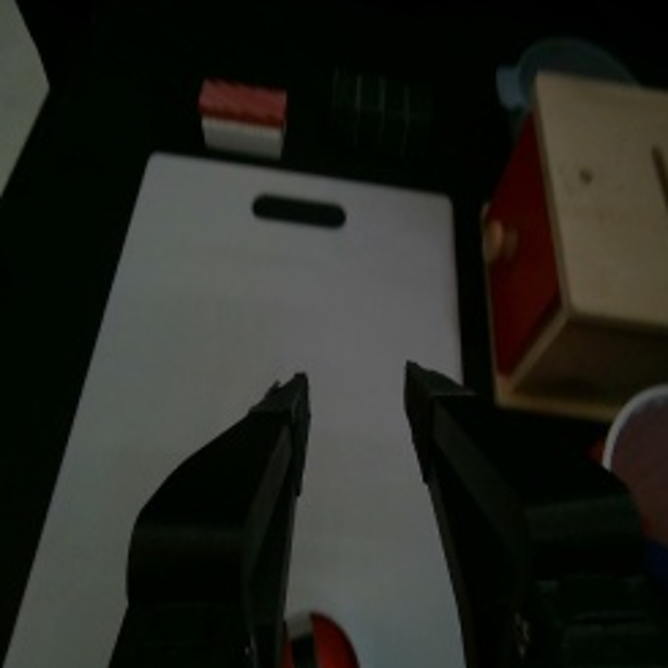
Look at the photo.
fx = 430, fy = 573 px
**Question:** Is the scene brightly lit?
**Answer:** No, it's dim.

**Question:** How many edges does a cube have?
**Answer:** Twelve edges

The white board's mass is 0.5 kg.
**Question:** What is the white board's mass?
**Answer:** 0.5 kg

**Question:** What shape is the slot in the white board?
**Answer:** It is a long oval with rounded ends.

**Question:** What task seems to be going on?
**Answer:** A gripper is reaching over a white board, perhaps to pick up or place something.

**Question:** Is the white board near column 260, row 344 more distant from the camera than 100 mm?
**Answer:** yep

